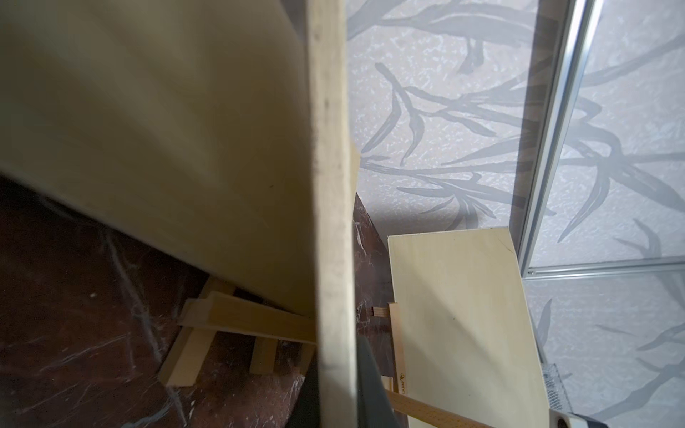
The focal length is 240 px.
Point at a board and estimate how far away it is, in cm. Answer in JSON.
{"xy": [474, 372], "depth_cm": 50.9}
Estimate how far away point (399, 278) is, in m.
0.552
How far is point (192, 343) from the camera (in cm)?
17.2
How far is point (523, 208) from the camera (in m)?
0.606
